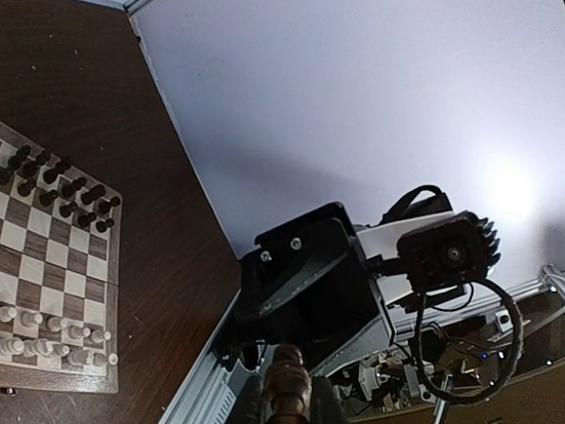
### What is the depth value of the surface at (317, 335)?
21.0 cm

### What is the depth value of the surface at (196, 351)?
55.6 cm

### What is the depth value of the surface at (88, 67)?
51.2 cm

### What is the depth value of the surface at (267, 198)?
80.9 cm

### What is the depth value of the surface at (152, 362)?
45.4 cm

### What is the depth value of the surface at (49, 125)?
40.8 cm

